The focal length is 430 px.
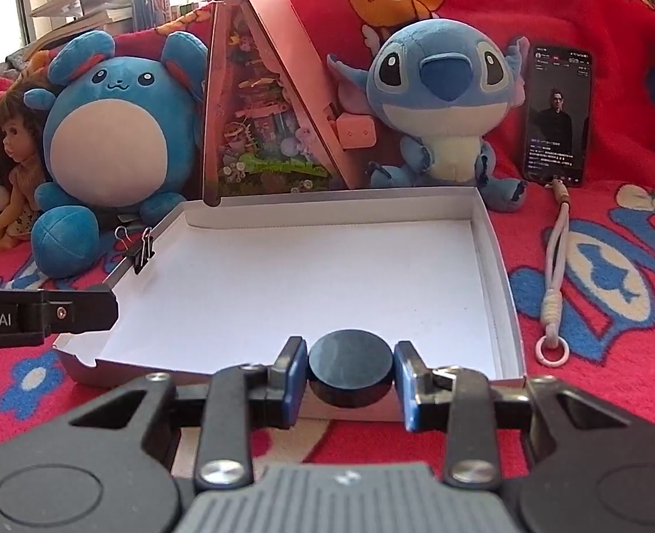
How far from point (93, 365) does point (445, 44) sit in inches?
15.33

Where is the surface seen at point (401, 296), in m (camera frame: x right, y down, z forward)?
(0.055, 0.022, 0.319)

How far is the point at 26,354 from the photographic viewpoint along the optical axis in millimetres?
308

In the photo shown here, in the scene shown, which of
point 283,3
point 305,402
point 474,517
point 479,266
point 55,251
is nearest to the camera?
point 474,517

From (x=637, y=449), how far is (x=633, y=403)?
203 mm

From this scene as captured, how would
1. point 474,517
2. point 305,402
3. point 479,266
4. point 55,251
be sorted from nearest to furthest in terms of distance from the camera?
point 474,517
point 305,402
point 479,266
point 55,251

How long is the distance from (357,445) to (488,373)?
0.090 m

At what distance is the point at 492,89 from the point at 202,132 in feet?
1.002

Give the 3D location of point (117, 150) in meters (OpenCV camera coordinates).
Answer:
(-0.232, -0.123, 0.420)

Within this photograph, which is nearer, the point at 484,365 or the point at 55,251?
the point at 484,365

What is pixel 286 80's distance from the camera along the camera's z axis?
390 mm

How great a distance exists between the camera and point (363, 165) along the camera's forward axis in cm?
45.6

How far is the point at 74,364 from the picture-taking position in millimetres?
260

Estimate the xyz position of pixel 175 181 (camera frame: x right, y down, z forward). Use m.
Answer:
(-0.179, -0.097, 0.476)

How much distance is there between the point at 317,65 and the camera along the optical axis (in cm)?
45.6

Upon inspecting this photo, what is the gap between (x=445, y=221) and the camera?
0.395 m

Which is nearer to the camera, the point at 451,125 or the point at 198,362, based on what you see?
the point at 198,362

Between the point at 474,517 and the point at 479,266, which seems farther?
the point at 479,266

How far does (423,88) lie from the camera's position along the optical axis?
14.32 inches

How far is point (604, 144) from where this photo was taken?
0.415 meters

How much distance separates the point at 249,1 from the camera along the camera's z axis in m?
0.348

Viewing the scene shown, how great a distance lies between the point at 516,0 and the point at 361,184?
30.1 cm

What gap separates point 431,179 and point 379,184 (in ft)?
0.173
